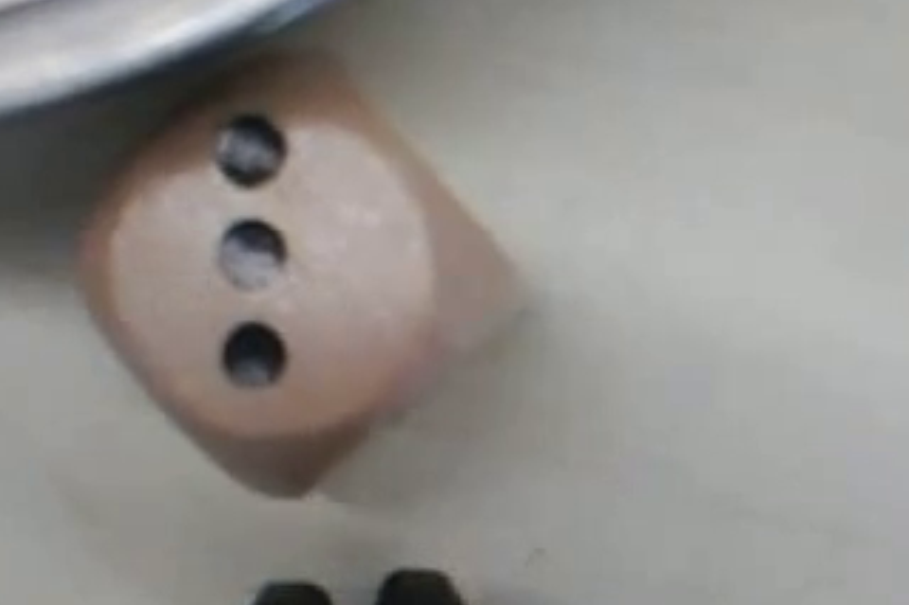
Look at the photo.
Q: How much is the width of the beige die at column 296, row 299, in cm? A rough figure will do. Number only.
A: 3
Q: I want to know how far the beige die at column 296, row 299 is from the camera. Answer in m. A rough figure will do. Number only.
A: 0.11
